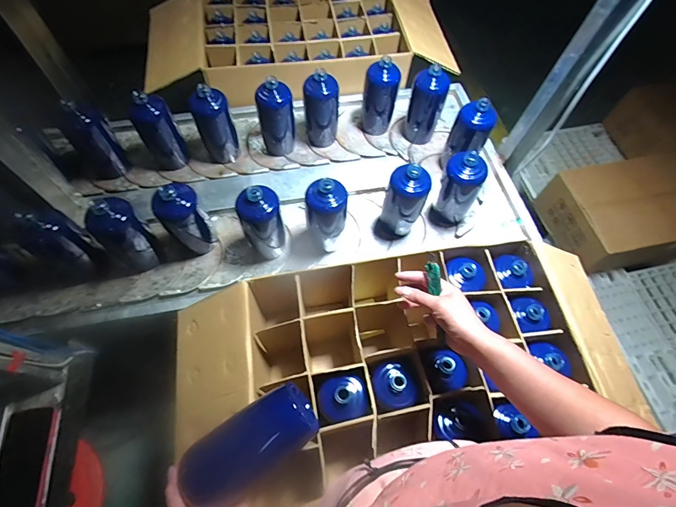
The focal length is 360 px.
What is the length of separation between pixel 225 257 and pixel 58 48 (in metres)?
0.62

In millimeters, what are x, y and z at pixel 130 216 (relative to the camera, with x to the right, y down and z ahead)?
(-371, -65, 645)

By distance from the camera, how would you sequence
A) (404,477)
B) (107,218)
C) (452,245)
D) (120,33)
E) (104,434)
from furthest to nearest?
(120,33), (104,434), (452,245), (107,218), (404,477)

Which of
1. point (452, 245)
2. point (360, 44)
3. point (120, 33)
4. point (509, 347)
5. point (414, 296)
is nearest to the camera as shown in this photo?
point (509, 347)

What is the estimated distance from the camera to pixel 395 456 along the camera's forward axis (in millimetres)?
450

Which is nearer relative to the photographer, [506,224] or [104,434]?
[506,224]

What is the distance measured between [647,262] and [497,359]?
1.33 m

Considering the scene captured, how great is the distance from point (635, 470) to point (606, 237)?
140.1 cm

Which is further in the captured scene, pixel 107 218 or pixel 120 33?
pixel 120 33

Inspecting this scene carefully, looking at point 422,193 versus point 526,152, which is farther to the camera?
point 526,152

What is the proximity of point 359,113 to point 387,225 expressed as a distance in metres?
0.34

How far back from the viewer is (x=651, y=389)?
119.1 centimetres

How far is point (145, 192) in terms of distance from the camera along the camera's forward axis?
2.723ft

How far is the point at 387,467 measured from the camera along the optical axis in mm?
425

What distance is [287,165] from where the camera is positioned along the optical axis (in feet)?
2.88

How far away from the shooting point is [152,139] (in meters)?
0.78

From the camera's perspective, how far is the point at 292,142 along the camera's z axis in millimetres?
896

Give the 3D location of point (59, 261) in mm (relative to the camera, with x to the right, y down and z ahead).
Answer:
(-531, 15, 685)

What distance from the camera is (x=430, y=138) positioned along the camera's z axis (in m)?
0.96

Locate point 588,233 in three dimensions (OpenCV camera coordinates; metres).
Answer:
(0.941, -0.077, 1.351)

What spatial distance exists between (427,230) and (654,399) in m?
1.03

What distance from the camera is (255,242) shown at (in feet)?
2.37

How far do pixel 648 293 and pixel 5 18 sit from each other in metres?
1.99
